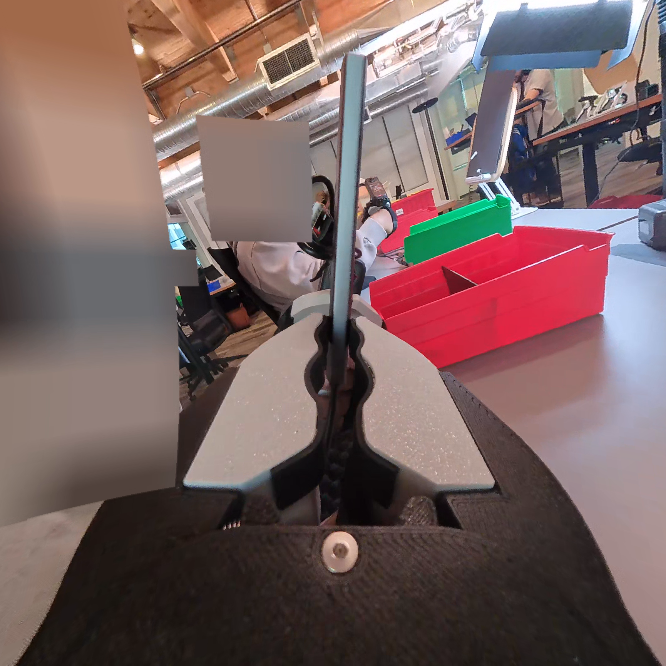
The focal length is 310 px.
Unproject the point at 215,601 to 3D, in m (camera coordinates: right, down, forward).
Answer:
(-0.017, 0.038, 0.044)

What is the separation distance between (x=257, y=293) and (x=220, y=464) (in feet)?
3.391

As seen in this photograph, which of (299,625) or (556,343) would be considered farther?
(556,343)

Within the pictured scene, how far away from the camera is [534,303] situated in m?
0.385

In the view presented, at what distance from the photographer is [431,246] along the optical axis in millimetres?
883

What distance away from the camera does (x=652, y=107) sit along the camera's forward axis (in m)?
1.685

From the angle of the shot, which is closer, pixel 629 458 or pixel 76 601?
pixel 76 601

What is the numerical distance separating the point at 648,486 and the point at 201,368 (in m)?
1.983

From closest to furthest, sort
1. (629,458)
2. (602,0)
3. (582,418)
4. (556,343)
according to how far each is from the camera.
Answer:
(629,458) < (582,418) < (556,343) < (602,0)

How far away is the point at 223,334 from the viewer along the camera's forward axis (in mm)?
3066

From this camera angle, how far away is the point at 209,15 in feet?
11.802

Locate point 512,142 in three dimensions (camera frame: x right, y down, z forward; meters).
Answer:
(2.116, -2.246, 3.642)

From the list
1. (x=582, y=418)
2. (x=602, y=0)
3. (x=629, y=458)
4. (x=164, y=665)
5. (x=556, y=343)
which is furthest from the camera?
(x=602, y=0)

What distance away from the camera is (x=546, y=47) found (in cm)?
56.3

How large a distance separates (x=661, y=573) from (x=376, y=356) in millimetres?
224

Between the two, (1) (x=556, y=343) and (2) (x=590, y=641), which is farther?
(1) (x=556, y=343)

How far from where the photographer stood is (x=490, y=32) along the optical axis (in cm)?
59.7

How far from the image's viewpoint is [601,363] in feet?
1.051

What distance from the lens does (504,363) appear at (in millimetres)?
385

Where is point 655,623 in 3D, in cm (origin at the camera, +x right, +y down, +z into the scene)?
(16.6, 15.0, 15.3)

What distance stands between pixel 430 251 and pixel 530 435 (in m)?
0.705

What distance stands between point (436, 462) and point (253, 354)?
63 mm

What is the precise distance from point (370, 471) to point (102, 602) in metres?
0.051
